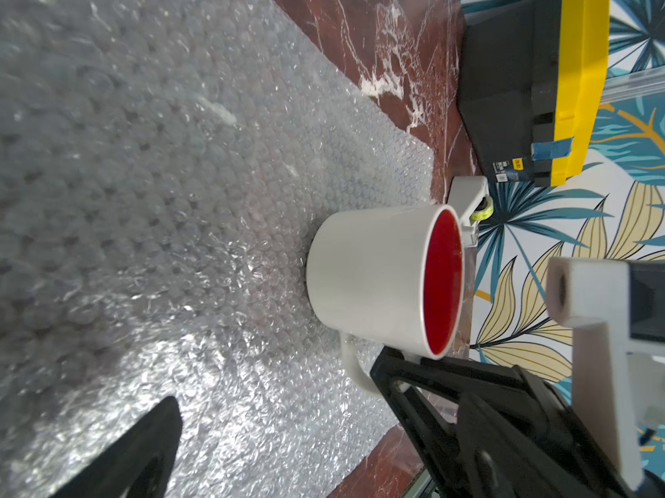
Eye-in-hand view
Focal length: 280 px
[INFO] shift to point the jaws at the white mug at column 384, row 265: Right by 3.6 cm, up by 1.3 cm.
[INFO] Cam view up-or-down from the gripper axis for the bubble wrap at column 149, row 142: Up.
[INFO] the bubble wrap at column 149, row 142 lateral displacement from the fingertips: Left by 7.0 cm.
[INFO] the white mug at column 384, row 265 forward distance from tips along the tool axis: 6.7 cm.
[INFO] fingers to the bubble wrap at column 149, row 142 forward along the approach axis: 5.9 cm.
